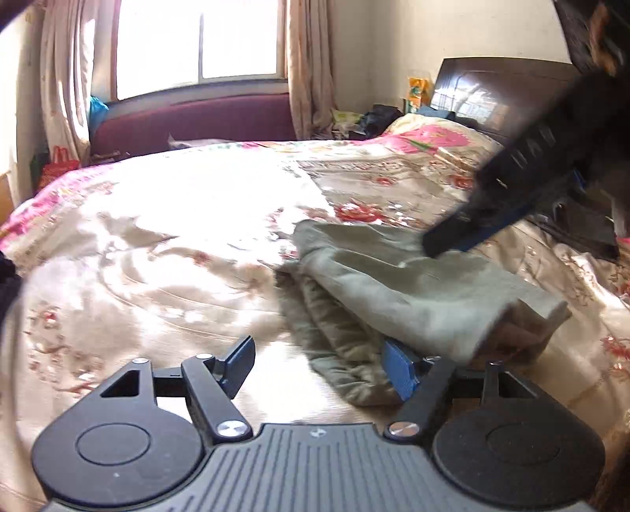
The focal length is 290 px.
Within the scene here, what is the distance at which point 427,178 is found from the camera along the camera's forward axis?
0.78m

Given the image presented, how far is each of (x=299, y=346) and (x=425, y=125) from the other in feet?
4.21

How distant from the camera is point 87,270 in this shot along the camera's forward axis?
301 mm

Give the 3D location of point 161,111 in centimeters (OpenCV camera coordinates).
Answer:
(-111.1, -116.8, 166.7)

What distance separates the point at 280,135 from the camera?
2006 millimetres

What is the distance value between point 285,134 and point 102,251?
6.417 ft

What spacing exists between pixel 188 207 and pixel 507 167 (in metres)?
0.49

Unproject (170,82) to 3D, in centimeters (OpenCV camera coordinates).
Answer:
(-115.5, -151.5, 176.1)

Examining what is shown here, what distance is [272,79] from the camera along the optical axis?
194.3cm

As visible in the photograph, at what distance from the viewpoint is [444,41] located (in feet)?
4.12

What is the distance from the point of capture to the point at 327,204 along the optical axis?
0.52 m

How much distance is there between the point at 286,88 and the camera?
197.2cm

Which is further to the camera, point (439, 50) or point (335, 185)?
point (439, 50)

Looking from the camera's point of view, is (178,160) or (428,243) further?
(178,160)

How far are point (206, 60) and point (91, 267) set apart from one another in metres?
2.30

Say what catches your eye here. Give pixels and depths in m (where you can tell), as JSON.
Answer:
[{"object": "dark headboard", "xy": [492, 90], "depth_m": 1.021}, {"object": "bright window", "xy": [197, 40]}, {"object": "maroon sofa", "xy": [197, 119], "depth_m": 1.778}]

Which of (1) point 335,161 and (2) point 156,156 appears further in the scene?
(2) point 156,156

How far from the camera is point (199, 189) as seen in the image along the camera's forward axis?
1.897 feet
